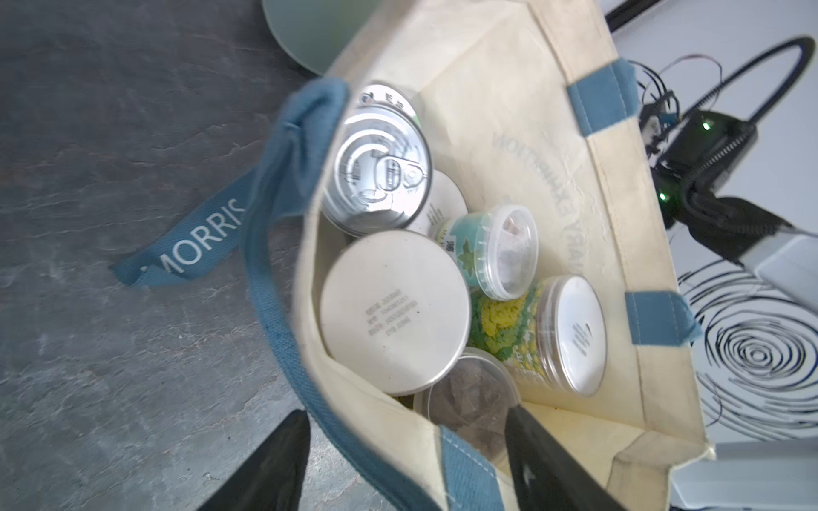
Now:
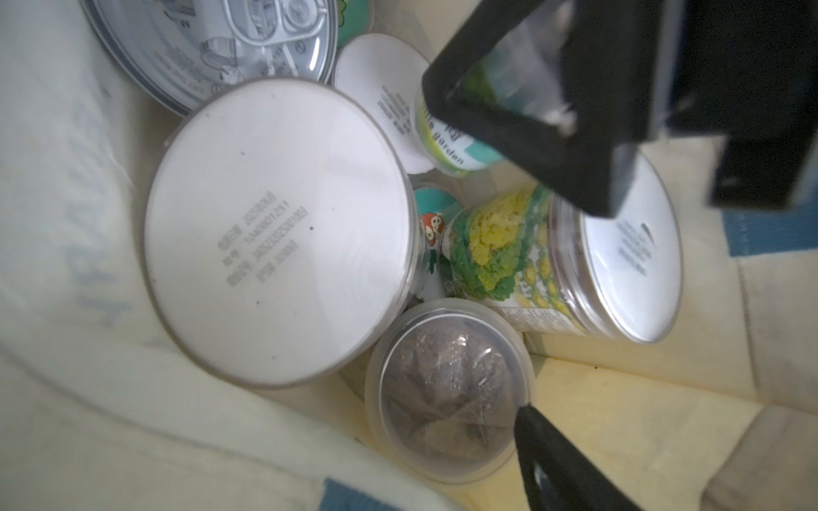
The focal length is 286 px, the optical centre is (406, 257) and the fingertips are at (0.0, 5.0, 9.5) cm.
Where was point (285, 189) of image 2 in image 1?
[406, 289]
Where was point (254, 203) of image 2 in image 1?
[389, 293]
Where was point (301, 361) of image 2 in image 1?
[406, 381]
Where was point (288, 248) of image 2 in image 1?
[405, 320]
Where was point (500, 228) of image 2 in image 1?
[504, 314]
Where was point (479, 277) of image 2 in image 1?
[487, 343]
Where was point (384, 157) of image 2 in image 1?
[459, 282]
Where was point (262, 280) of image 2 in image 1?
[388, 335]
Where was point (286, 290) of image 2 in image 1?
[401, 342]
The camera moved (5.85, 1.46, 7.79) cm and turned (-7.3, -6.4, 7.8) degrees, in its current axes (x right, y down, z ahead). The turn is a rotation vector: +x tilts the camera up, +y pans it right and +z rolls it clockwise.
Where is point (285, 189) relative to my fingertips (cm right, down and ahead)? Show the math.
Match in image 1: (406, 289)
Lens distortion: small
Corrected for the turn = (406, 289) rotated by (7.3, 6.4, -7.8) degrees = (440, 250)
Shift in x = 440 - 285 = 155 px
Pixels from centre = 440 - 406 = 34 px
Depth = (focal length · move right - pixels from centre · move ahead) / shift = (286 · 5.85 - 34 · 7.79) / 155 = (1673.1 - 264.86) / 155 = 1408.24 / 155 = 9.1 cm
Right of the camera = (x - centre x) · depth / focal length = (285 - 406) · 9.1 / 286 = -3.8 cm
Down from the camera = (y - centre y) · depth / focal length = (189 - 257) · 9.1 / 286 = -2.2 cm
From the fingertips = (right, down, depth) - fingertips = (-3.8, -2.2, 9.1) - (0.0, 5.0, 9.5) = (-3.8, -7.2, -0.4) cm
Between the fingers? no
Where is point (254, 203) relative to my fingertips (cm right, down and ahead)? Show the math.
Match in image 1: (389, 293)
Lens distortion: small
Corrected for the turn = (389, 293) rotated by (7.3, 6.4, -7.8) degrees = (423, 256)
Shift in x = 423 - 254 = 169 px
Pixels from centre = 423 - 406 = 17 px
Depth = (focal length · move right - pixels from centre · move ahead) / shift = (286 · 5.85 - 17 · 7.79) / 169 = (1673.1 - 132.43) / 169 = 1540.67 / 169 = 9.1 cm
Right of the camera = (x - centre x) · depth / focal length = (254 - 406) · 9.1 / 286 = -4.8 cm
Down from the camera = (y - centre y) · depth / focal length = (203 - 257) · 9.1 / 286 = -1.7 cm
From the fingertips = (right, down, depth) - fingertips = (-4.8, -1.7, 9.1) - (0.0, 5.0, 9.5) = (-4.8, -6.7, -0.4) cm
Between the fingers? no
